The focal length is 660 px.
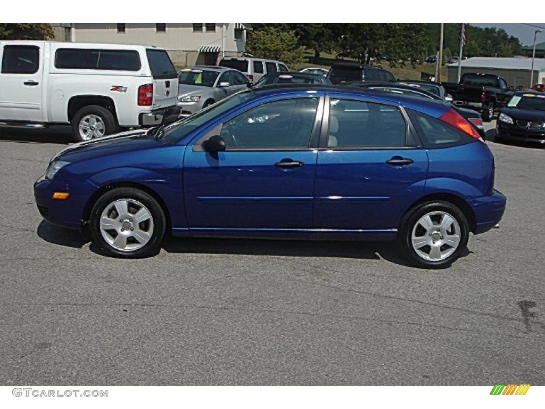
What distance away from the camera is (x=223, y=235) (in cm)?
617

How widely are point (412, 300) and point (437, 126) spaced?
1.77 metres

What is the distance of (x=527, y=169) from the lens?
1327 cm

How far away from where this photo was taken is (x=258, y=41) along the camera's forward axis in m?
48.2

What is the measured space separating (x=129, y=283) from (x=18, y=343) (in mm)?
1285

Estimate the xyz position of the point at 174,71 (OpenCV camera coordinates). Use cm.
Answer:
(-206, -282, 1402)

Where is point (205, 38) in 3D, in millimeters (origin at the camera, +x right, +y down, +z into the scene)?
(-4820, -11908, 47500)

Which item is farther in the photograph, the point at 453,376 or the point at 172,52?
the point at 172,52

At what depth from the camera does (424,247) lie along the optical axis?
627 centimetres

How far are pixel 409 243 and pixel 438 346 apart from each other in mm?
1745

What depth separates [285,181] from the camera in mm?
6016

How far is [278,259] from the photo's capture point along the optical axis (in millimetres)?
6340

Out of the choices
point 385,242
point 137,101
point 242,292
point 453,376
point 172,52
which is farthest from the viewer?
point 172,52

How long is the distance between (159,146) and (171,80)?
7.82 metres

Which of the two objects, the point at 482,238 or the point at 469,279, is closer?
the point at 469,279

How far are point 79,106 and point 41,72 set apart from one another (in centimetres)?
92

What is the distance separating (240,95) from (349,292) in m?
2.36

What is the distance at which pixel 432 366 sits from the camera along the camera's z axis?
4316 mm

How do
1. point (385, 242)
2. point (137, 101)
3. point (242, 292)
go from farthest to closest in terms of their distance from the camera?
point (137, 101) > point (385, 242) > point (242, 292)

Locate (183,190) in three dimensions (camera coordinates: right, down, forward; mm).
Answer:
(-806, -128, 6031)

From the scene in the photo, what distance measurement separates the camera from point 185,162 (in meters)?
6.02

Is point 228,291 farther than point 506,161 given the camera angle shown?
No

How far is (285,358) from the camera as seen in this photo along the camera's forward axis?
170 inches
